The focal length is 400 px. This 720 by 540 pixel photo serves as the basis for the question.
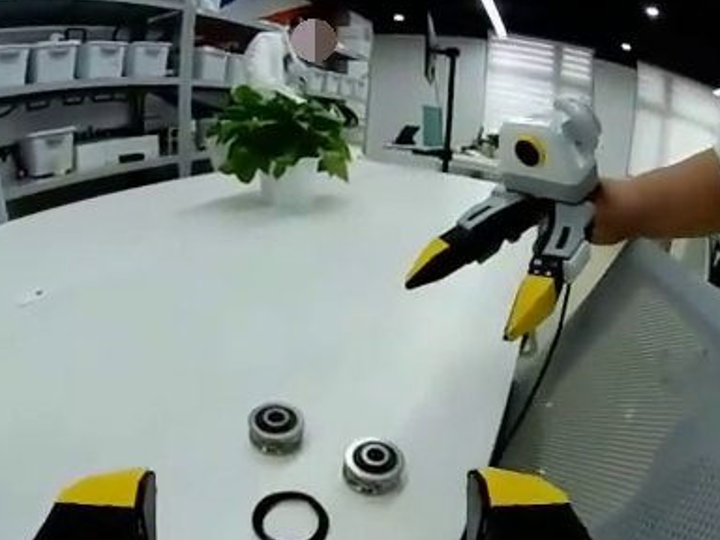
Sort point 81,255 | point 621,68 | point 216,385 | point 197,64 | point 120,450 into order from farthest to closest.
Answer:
1. point 621,68
2. point 197,64
3. point 81,255
4. point 216,385
5. point 120,450

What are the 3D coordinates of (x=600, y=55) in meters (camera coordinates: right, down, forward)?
(3.405, -3.013, 4.182)

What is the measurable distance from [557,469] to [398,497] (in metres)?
0.12

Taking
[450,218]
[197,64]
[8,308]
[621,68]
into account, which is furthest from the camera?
[621,68]

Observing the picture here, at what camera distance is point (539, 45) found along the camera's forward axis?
455.8cm

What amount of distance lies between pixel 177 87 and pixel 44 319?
2.39 meters

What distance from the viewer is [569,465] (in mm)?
226

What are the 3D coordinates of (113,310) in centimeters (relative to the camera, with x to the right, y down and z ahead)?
(-30.4, 4.7, 42.3)

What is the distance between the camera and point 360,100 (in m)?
4.54

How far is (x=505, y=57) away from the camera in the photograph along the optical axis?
15.849 ft

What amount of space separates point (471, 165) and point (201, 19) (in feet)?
8.17

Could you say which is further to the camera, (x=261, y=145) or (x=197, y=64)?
(x=197, y=64)

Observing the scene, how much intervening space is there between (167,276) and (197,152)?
2.37m

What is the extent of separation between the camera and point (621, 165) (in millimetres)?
4570

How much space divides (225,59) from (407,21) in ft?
11.76

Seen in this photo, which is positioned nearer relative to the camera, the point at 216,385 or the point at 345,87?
the point at 216,385

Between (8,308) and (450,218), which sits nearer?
(8,308)

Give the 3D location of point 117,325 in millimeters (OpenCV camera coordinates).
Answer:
(-278, 61, 393)

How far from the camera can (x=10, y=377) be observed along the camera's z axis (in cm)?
27.0

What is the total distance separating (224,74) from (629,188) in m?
2.85

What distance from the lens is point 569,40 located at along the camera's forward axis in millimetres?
4281

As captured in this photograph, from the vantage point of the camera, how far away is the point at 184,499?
8.31 inches

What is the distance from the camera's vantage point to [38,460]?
20.0 centimetres
